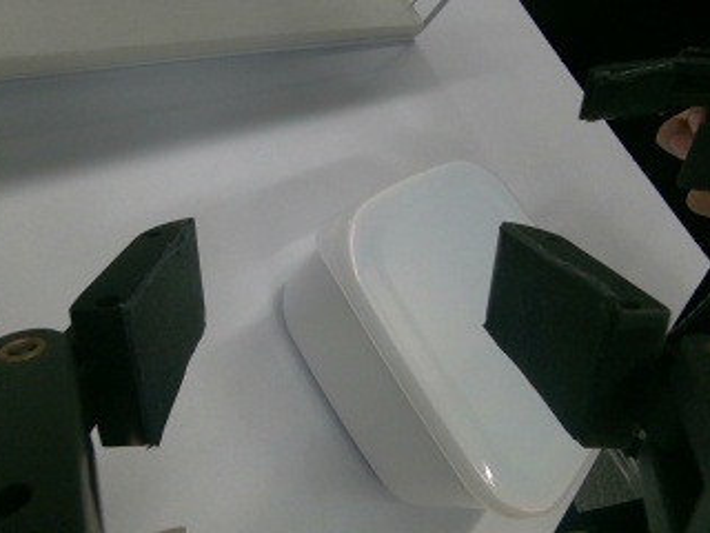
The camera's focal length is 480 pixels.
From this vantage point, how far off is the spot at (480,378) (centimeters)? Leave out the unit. 16.9
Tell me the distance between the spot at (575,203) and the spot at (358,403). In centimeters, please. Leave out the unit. 30.4
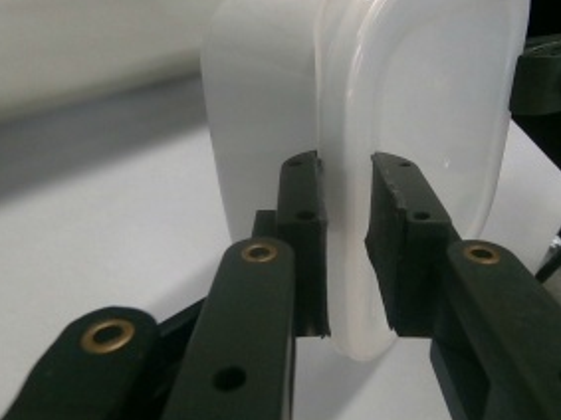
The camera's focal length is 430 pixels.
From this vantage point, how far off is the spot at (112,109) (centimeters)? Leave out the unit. 27.6
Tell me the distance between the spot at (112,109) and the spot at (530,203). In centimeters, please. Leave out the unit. 39.6
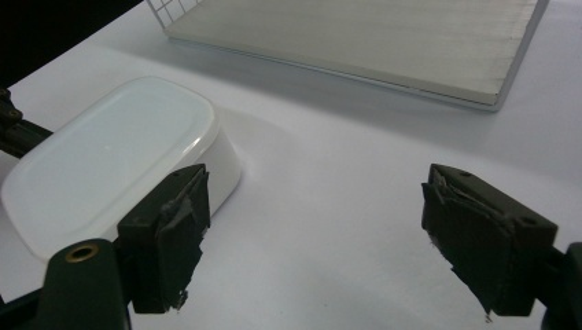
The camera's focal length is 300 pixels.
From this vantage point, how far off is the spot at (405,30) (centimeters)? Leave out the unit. 26.8
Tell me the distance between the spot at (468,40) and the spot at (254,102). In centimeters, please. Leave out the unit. 18.8
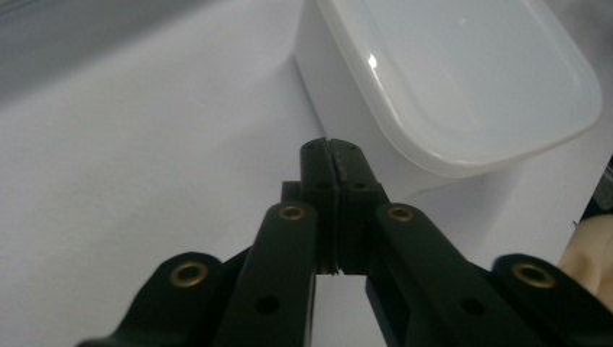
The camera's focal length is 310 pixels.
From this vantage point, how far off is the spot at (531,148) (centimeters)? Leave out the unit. 11.8
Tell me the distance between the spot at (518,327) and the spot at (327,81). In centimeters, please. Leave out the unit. 12.7
